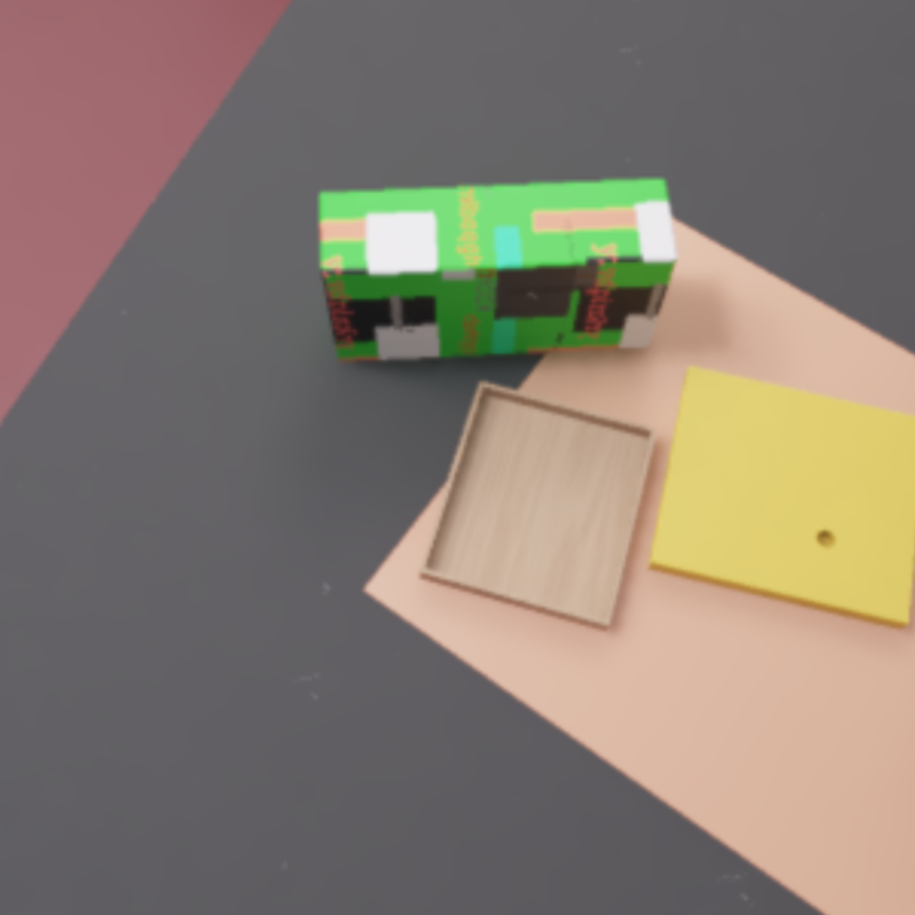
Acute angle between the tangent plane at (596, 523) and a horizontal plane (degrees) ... 0
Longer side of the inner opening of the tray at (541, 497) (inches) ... 3.4
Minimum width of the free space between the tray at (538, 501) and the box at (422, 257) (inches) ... 0.7
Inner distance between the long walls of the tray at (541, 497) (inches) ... 2.9
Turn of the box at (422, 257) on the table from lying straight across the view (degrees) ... 3
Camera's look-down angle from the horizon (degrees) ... 67
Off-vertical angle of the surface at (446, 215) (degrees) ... 90
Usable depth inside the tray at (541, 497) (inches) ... 0.3
